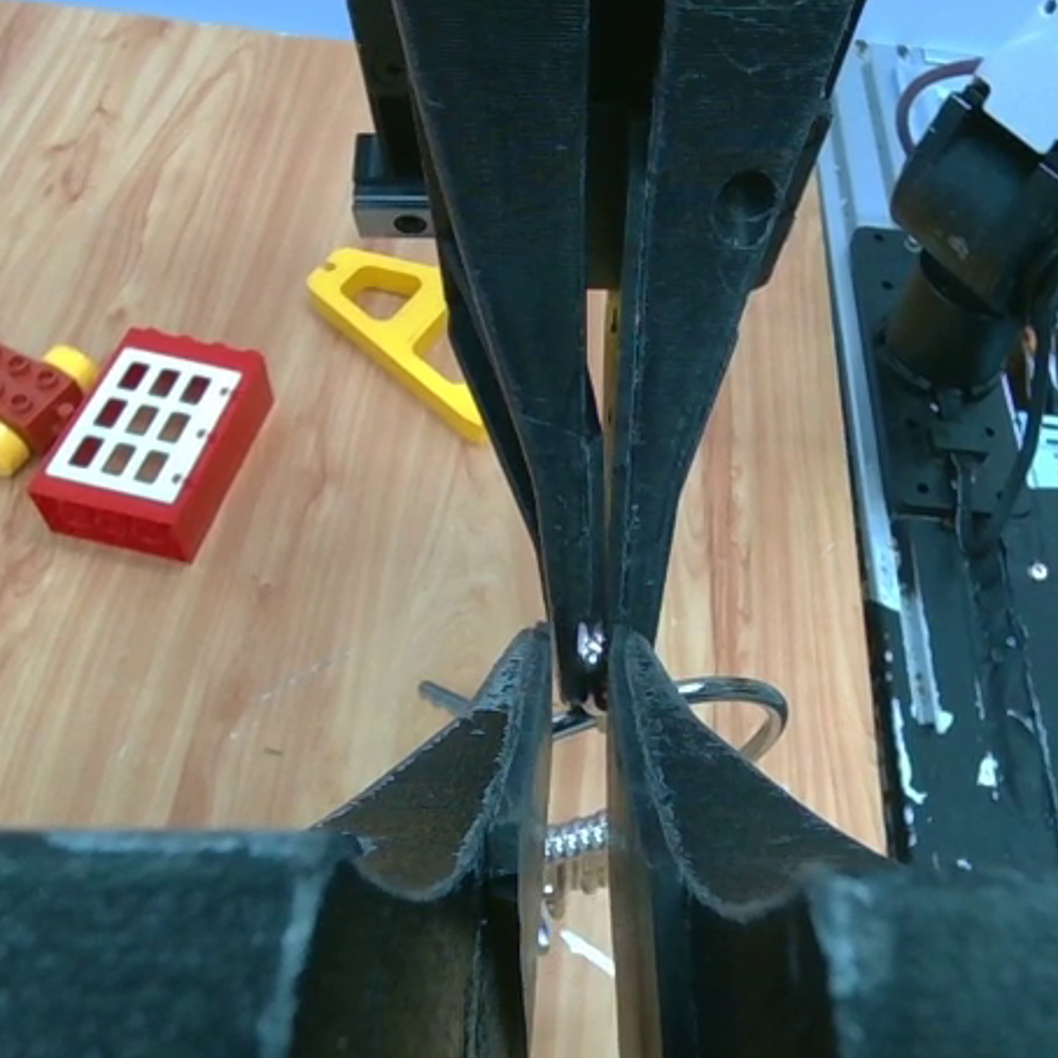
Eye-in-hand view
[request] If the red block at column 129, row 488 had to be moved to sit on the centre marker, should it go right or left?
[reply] Right
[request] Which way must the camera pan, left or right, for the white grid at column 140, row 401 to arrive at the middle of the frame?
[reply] Left
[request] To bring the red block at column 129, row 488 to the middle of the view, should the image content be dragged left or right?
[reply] Right
